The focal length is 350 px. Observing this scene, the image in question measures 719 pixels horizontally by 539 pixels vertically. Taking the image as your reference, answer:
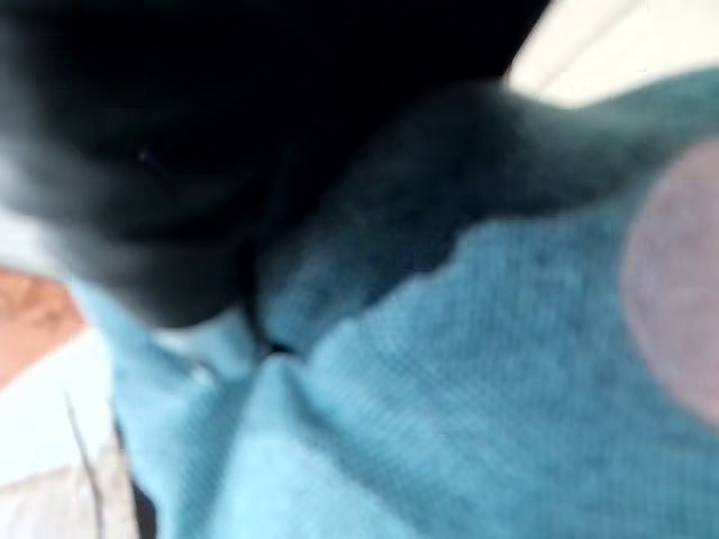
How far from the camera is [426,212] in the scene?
2.52 inches

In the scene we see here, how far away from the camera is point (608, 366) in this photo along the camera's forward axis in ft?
0.18

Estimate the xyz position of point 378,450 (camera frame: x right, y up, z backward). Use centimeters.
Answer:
(0.6, -3.0, -6.5)

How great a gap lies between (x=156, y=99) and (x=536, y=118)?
0.06m

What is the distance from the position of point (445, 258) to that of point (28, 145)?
0.201 ft

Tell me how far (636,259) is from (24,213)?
9.1 cm

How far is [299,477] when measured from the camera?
0.07 meters

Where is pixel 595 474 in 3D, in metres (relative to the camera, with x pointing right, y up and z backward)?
(0.039, -0.029, -0.055)

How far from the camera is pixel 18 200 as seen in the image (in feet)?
0.16

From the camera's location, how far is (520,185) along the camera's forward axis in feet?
0.20

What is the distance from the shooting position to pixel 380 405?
64 mm

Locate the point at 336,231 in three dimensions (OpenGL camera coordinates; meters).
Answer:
(-0.001, 0.011, -0.069)

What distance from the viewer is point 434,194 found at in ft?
0.21

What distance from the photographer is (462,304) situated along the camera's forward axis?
61 millimetres

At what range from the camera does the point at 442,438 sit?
0.201ft

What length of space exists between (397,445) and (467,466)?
12 mm

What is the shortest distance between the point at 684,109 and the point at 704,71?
3.1 cm

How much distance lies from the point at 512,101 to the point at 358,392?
0.06 meters
